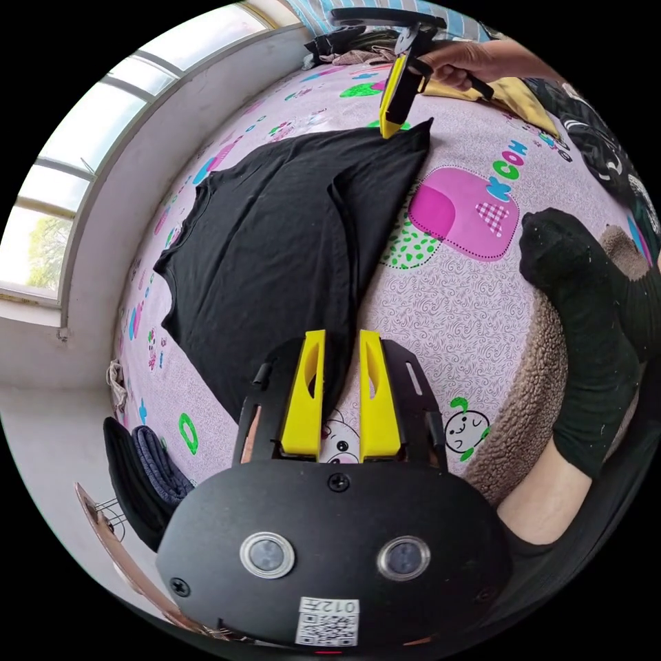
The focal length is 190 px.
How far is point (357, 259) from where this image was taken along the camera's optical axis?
8.63 inches

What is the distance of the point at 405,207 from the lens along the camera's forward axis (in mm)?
207

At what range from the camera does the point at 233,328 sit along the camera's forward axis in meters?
0.29

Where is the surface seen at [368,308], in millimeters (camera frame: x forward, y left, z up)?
(215, -40, 31)

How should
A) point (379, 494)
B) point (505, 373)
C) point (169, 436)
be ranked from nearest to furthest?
point (379, 494), point (505, 373), point (169, 436)

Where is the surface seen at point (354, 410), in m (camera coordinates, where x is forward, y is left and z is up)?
(0.208, -0.025, -0.083)

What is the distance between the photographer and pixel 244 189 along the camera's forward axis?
1.106 feet

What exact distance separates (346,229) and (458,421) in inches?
10.22

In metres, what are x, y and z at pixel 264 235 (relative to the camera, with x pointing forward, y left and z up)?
(0.286, 0.113, 0.165)

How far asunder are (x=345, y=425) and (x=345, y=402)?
0.03 m

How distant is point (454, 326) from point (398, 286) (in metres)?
0.07

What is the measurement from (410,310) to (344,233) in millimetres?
128

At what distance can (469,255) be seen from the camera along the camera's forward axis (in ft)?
0.57

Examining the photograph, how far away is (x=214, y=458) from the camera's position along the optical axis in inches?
11.94

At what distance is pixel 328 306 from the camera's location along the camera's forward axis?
0.754 ft

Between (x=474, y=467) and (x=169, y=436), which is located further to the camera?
(x=169, y=436)

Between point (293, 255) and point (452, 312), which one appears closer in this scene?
point (452, 312)

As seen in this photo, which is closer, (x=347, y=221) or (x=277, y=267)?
(x=347, y=221)

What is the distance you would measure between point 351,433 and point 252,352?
0.580 feet

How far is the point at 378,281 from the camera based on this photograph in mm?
213

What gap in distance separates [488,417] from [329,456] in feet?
0.62

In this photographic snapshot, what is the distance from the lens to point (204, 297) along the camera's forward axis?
13.27 inches

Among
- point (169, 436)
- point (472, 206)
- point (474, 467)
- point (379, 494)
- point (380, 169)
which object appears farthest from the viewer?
point (169, 436)
